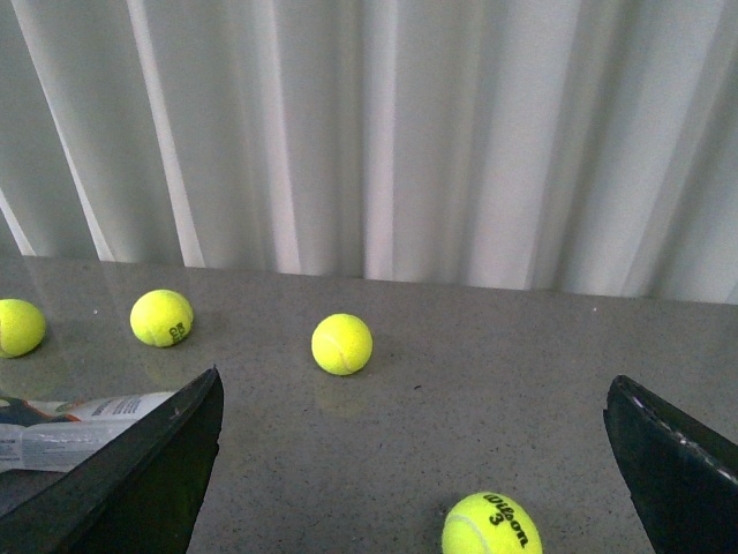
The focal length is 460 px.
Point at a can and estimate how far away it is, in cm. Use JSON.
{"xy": [69, 426], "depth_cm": 36.9}
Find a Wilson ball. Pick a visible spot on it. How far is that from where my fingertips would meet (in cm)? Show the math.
Where the fingertips would meet: pixel (405, 385), depth ≈ 10.0 cm
Wilson ball: pixel (492, 525), depth ≈ 30.7 cm
Ahead = object depth - fingertip depth = 30.7 - 10.0 = 20.7 cm
Right of the fingertips ≈ 7.5 cm
Down from the fingertips ≈ 14.1 cm
Total distance = √(ahead² + right² + down²) = √(20.7² + 7.5² + 14.1²) = 26.1 cm
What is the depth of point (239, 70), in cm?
59.9
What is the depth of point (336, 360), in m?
0.495
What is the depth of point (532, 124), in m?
0.572
